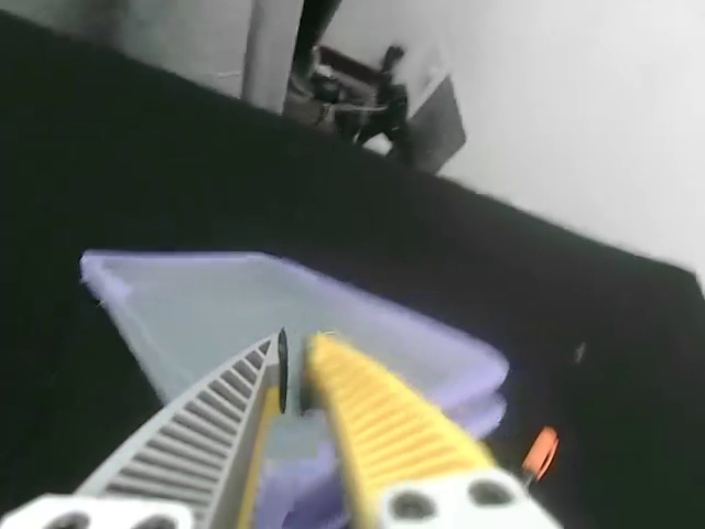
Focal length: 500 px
Between the spot at (361, 447) and the spot at (235, 250), the nearer to the camera turns out to be the spot at (361, 447).
From the viewpoint of this photo, the spot at (426, 216) is 0.464 m away.
The camera sees the spot at (118, 151) at a depth of 0.355 m.
Relative to the camera, the spot at (630, 271) sits at a depth of 0.545 m.
Measured point to point, the spot at (118, 151) and the spot at (235, 250) are 0.108 m apart.
